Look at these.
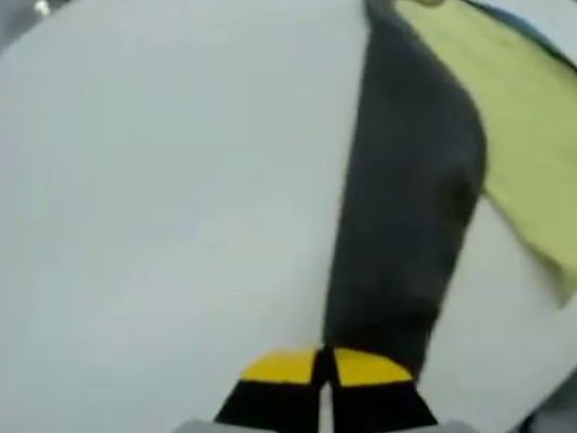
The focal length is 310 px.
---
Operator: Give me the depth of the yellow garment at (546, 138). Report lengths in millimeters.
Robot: 208
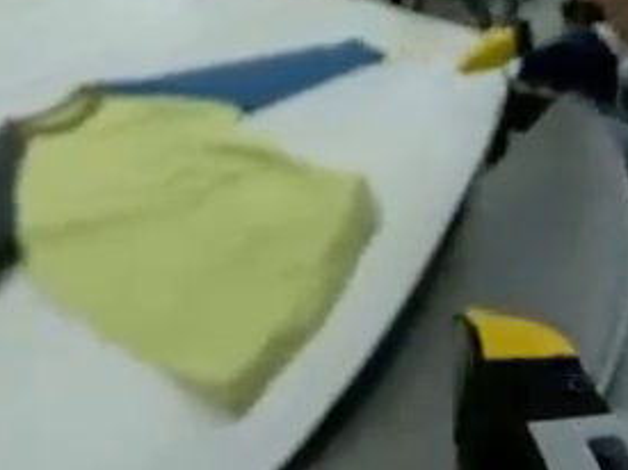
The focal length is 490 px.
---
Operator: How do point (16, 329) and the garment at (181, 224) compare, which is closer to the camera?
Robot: point (16, 329)
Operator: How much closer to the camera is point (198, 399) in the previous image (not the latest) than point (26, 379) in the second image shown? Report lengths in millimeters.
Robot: 141
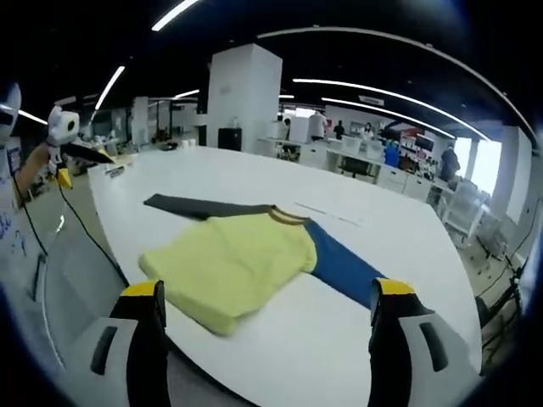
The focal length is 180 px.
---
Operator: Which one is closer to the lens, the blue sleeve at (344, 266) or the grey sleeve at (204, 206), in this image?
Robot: blue sleeve
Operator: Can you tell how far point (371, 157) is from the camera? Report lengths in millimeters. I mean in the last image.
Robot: 2125
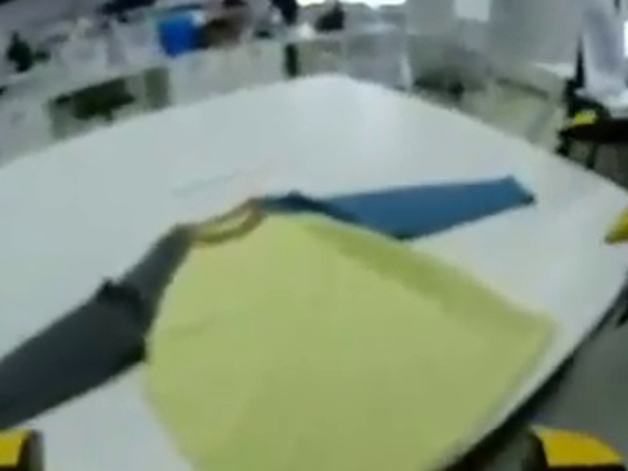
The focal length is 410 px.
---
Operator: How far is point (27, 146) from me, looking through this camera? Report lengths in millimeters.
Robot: 1941
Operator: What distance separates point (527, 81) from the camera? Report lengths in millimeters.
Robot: 4367
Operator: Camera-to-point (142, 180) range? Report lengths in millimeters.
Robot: 716
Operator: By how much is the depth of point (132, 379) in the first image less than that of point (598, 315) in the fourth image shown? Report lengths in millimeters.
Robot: 226
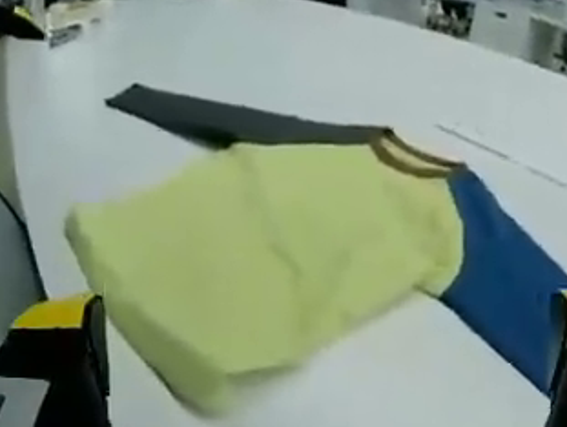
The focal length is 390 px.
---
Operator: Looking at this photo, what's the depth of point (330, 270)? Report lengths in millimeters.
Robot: 345
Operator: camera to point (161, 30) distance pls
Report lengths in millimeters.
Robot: 1014
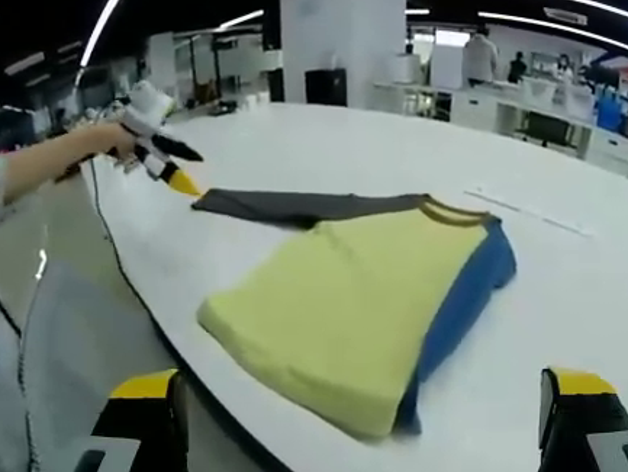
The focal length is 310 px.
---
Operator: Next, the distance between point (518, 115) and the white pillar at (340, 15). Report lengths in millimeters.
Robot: 2045
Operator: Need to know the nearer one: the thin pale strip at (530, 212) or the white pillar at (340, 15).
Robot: thin pale strip
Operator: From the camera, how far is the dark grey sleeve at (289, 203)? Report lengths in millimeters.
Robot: 578
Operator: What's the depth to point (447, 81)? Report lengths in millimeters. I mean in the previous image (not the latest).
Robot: 722
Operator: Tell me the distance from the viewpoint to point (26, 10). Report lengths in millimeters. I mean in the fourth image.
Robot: 4510
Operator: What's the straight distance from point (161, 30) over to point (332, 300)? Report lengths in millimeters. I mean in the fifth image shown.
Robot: 1008
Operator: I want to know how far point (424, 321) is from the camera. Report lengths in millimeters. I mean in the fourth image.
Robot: 400
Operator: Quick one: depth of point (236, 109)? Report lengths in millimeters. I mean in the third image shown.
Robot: 2814
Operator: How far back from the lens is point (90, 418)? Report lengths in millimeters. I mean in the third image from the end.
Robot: 301
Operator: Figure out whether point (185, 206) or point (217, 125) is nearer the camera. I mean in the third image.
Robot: point (185, 206)
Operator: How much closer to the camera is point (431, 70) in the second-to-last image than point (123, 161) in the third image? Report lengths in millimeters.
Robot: 240
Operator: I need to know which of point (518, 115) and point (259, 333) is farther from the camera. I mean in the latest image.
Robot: point (518, 115)
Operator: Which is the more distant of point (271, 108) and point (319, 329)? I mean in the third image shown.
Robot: point (271, 108)
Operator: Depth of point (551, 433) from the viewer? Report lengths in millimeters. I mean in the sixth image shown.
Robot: 56
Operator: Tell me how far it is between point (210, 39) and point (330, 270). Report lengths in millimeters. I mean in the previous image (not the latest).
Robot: 794
